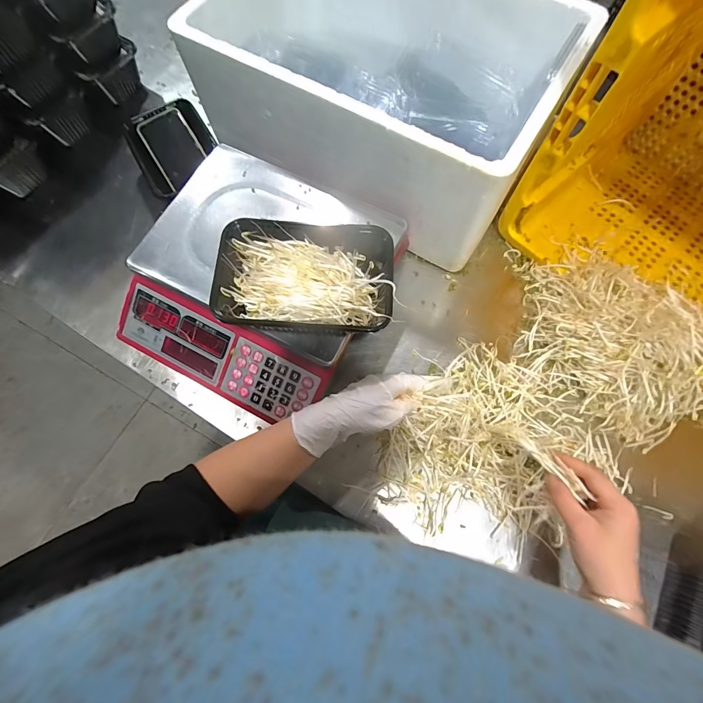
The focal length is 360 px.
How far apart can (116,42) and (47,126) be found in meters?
0.183

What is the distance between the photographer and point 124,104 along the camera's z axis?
0.661 meters

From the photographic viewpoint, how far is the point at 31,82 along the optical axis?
21.26 inches

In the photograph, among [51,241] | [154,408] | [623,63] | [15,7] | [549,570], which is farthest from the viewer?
[154,408]

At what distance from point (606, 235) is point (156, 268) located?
2.139ft

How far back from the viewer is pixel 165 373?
0.516 m

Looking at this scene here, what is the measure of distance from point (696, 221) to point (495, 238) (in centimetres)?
32.1

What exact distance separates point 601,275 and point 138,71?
870mm

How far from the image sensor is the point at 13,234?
0.593 m

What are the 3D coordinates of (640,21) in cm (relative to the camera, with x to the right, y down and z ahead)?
(25.2, -28.8, 31.0)

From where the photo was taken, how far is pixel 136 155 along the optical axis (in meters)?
0.566

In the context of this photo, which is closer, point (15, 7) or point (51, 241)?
point (15, 7)

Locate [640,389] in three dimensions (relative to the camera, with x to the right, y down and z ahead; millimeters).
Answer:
(371, 49, 455)

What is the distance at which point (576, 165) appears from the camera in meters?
0.518

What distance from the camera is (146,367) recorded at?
20.59 inches

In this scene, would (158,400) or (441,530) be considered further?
(158,400)

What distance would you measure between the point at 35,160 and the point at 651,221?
3.303 feet

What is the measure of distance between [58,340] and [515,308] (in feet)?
5.415

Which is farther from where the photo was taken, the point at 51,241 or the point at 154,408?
the point at 154,408

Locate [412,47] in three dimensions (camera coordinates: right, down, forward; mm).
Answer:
(90, -448, 523)

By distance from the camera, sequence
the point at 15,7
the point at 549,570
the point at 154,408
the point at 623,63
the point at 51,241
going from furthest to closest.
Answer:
the point at 154,408, the point at 51,241, the point at 15,7, the point at 549,570, the point at 623,63

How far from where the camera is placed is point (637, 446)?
1.522 ft

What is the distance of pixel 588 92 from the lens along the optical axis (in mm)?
366
